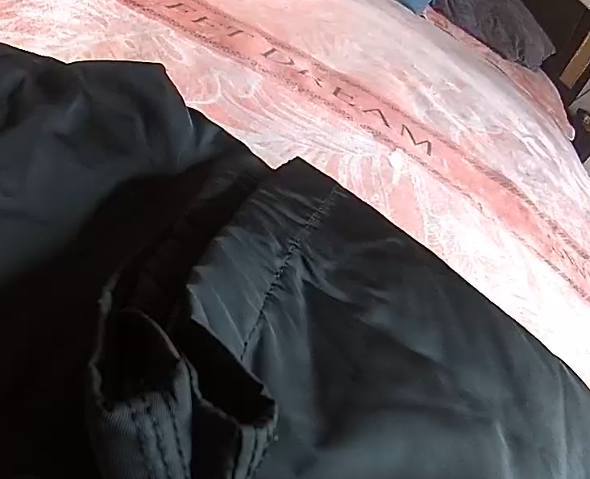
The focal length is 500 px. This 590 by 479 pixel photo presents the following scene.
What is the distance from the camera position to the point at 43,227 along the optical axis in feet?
0.56

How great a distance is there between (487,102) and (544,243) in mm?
455

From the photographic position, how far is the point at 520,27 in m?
1.44

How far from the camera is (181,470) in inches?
3.25

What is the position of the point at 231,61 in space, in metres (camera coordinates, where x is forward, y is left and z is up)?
(0.443, 0.052, 0.168)

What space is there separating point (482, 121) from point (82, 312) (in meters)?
0.72

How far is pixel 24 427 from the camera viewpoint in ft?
0.40

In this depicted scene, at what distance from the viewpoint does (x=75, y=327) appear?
6.00 inches

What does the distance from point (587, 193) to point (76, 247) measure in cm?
101.3

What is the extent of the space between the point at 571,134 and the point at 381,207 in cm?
137.5

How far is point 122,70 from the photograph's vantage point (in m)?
0.25

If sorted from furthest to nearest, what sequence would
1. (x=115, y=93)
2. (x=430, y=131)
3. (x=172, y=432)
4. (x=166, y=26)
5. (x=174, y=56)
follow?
1. (x=430, y=131)
2. (x=166, y=26)
3. (x=174, y=56)
4. (x=115, y=93)
5. (x=172, y=432)

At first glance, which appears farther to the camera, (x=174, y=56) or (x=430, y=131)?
(x=430, y=131)

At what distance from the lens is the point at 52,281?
16.0 cm

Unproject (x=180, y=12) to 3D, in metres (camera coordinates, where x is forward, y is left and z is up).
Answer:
(0.499, 0.112, 0.256)

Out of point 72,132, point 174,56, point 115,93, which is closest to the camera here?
point 72,132

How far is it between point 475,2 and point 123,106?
5.039ft

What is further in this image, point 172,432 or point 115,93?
point 115,93

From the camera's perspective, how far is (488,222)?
0.45 meters

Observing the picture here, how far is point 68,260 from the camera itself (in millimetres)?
170

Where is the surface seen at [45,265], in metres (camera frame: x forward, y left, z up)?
(0.163, 0.090, -0.007)

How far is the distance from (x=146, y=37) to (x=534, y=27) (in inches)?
62.46
